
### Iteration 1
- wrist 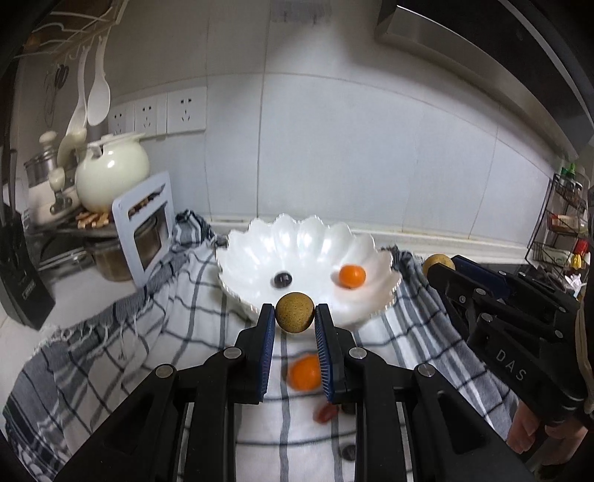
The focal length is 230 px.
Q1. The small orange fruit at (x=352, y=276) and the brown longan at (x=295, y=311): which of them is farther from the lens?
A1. small orange fruit


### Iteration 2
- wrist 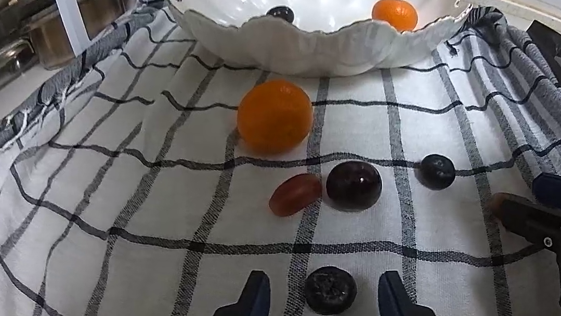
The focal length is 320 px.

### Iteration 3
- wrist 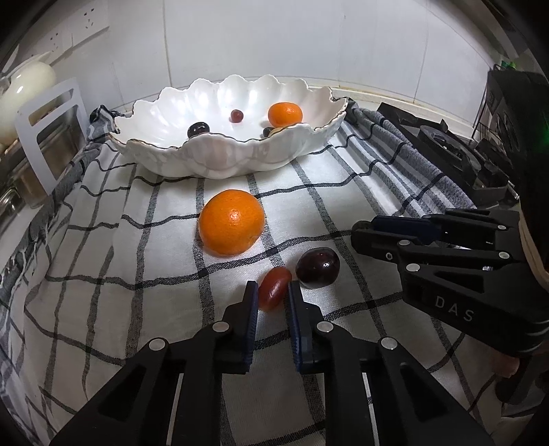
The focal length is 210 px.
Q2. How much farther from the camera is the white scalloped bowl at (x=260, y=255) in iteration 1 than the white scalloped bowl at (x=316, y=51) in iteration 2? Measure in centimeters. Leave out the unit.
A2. 21.4

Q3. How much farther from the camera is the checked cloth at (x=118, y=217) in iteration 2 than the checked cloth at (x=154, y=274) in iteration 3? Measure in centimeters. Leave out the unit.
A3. 2.7

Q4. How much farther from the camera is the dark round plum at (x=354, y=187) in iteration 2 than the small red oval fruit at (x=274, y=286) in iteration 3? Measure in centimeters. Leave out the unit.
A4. 4.0

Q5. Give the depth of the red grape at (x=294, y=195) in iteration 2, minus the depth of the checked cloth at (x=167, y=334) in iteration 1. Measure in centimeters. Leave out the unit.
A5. -10.3

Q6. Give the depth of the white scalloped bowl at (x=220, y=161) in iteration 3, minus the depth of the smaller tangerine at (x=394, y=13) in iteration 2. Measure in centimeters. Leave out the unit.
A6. -12.1

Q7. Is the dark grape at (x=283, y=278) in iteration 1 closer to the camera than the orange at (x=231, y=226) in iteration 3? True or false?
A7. False.

